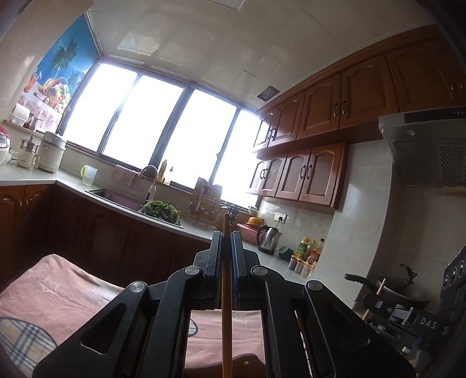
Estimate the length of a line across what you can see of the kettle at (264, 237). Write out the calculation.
Physical span ≈ 19.7 cm
Edges: (256, 234), (277, 243)
Span in the image = √((277 − 256)² + (243 − 234)²) = 23 px
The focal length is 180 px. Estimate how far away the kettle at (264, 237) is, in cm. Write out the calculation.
Depth = focal length × physical span ÷ span in the image = 180 × 19.7 ÷ 23 = 154.2 cm
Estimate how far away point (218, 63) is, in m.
1.43
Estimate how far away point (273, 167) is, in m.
1.65
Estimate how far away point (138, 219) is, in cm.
110.5
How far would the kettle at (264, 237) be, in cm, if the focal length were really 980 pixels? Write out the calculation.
Depth = focal length × physical span ÷ span in the image = 980 × 19.7 ÷ 23 = 839.4 cm
